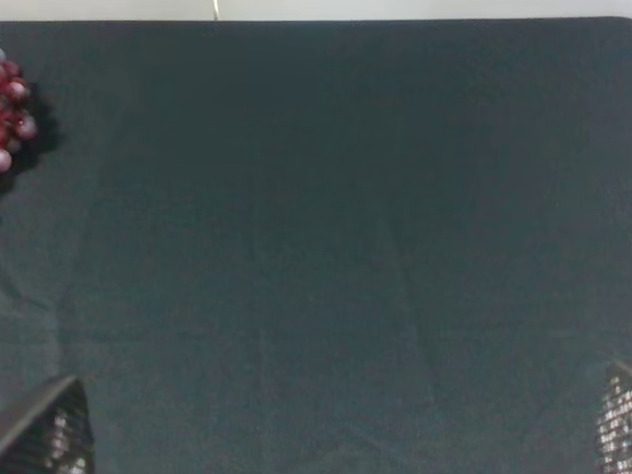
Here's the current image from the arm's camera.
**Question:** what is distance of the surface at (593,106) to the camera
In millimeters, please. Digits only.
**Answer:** 559

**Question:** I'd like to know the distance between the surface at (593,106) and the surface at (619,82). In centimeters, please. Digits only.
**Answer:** 4.6

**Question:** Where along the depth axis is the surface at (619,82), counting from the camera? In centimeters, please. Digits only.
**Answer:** 58.1

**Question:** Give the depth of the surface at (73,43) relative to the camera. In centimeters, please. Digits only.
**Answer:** 60.5

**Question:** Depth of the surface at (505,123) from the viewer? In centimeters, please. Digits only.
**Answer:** 54.3

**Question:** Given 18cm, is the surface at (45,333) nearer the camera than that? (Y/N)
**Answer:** N

